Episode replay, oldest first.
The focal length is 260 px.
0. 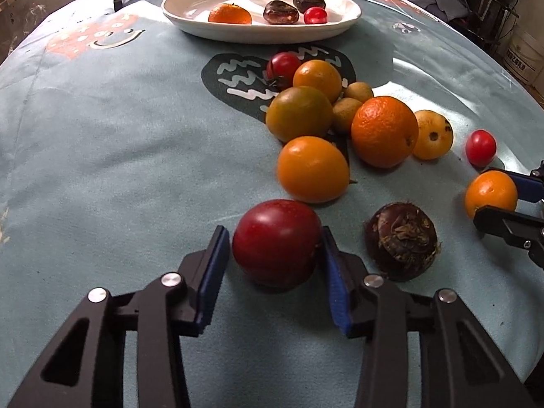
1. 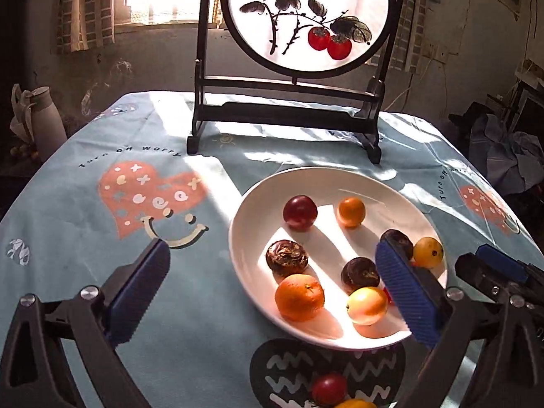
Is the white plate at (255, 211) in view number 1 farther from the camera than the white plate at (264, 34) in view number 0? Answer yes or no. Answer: yes
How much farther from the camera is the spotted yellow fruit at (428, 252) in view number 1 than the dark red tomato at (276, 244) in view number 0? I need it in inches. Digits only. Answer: 6
